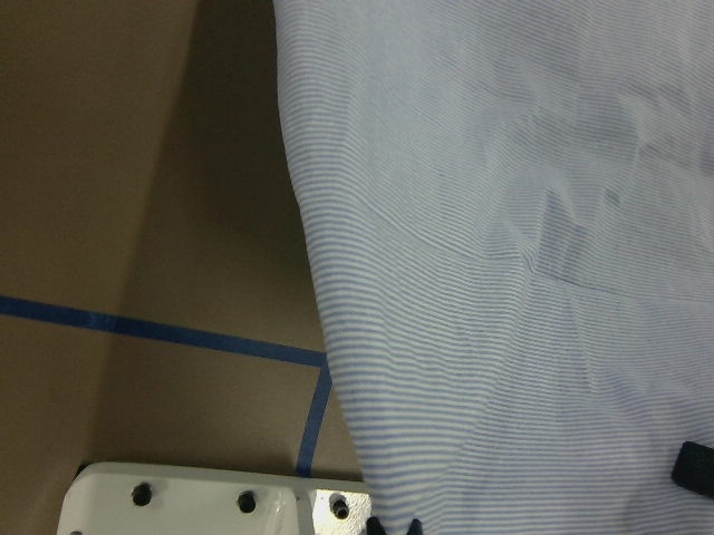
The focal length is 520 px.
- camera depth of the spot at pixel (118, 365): 29.1 cm.
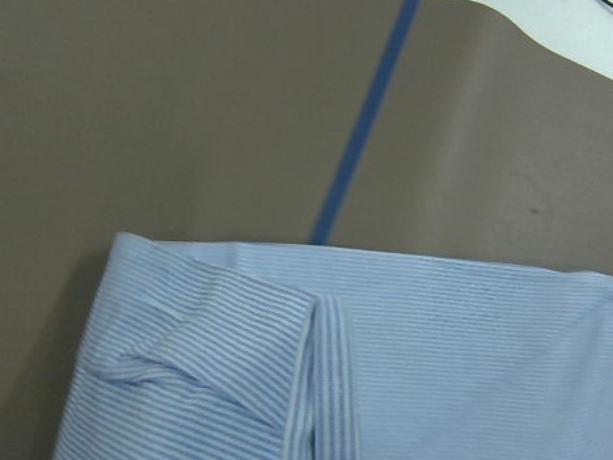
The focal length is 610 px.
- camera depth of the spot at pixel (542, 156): 39.8 cm.
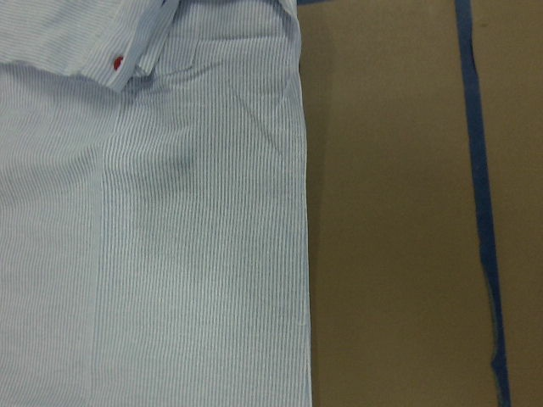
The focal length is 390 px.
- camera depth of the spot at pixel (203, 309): 27.2 cm.
